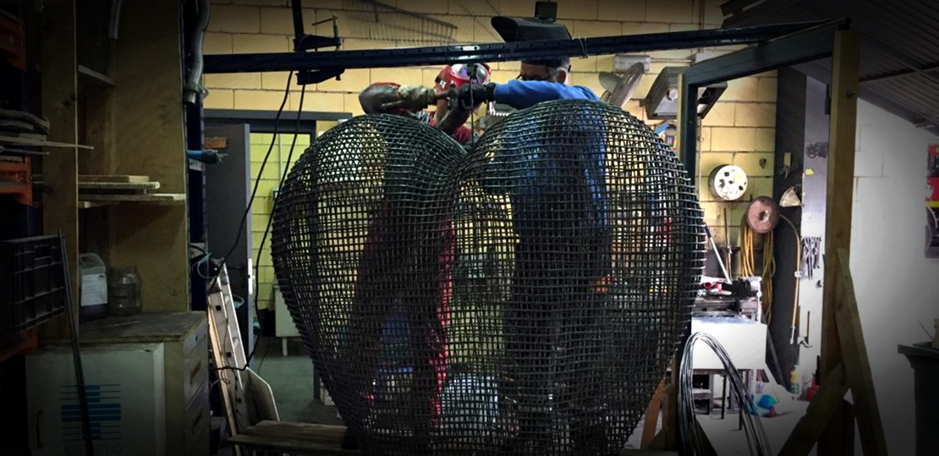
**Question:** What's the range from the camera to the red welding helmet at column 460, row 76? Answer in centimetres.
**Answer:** It's about 364.2 cm away.

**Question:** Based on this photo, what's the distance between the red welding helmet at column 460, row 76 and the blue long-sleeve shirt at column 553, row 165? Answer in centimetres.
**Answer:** ~128.9 cm

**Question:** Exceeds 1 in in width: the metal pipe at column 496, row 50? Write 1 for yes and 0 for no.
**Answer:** 1

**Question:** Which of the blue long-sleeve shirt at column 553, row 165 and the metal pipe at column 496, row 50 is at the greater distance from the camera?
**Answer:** I'd go with the metal pipe.

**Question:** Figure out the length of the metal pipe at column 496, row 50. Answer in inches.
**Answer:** I make the metal pipe at column 496, row 50 about 112.4 in.

